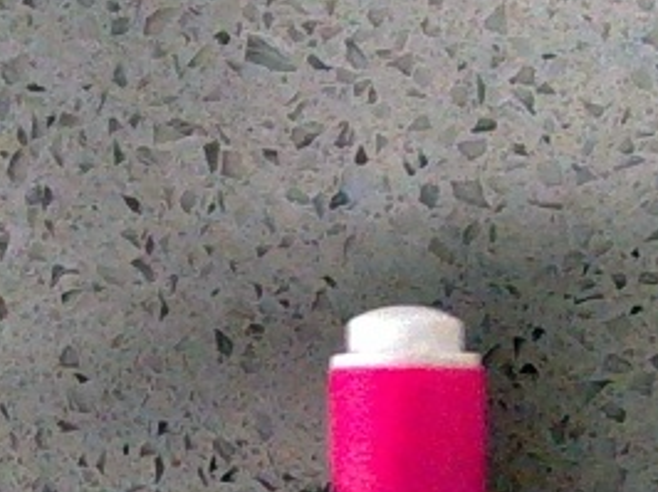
**In the actual world, the spot at (384, 122) is how far from the spot at (592, 63)?**
0.9 inches

**What's the camera's distance to the spot at (280, 443)?**
4.1 inches

**Give me the direct distance from the spot at (233, 344) to the spot at (8, 149).**
1.4 inches

**camera to the spot at (372, 80) distance pls**
4.2 inches

**If I'm looking through this camera, how far away is the spot at (498, 290)?**
4.1 inches

**Give me the depth of the spot at (8, 149).**
4.4 inches

